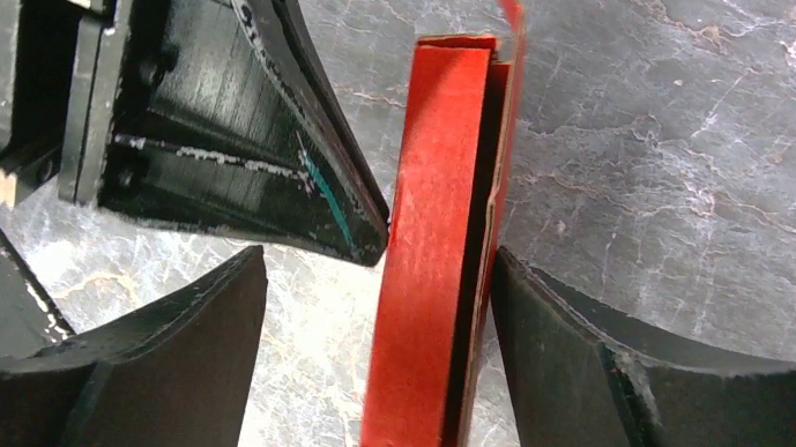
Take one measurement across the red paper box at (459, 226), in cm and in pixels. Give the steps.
Real size ≈ 3.0 cm
Edges: (393, 217), (497, 232)
Size in the image = √((497 - 393)² + (232 - 217)²) = 105 px
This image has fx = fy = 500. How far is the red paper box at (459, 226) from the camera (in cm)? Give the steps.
Depth = focal length · real size / size in the image = 500 · 3.0 / 105 = 14.3 cm
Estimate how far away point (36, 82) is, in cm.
10.4
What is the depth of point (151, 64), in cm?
11.5
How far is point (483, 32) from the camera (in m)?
0.23
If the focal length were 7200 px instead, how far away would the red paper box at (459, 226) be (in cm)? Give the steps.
Depth = focal length · real size / size in the image = 7200 · 3.0 / 105 = 205.7 cm
